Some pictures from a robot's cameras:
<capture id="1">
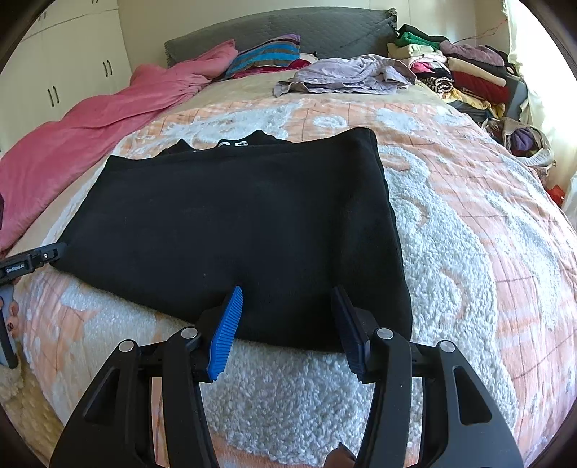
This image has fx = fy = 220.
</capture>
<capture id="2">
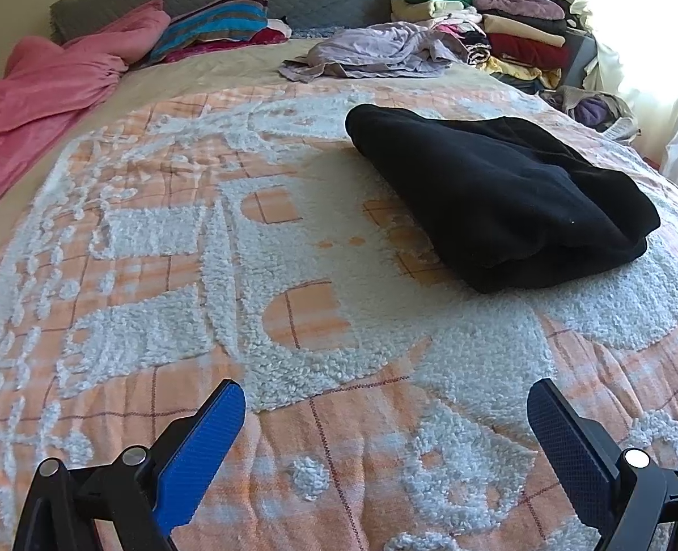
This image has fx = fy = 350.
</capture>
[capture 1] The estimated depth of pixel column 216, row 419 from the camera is 8.5 cm.
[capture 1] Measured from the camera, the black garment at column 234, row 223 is 15.7 cm away.
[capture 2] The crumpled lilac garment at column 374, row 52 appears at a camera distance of 72.3 cm.
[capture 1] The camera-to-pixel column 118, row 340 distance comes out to 11.3 cm.
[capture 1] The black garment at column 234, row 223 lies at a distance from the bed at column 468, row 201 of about 22.9 cm.
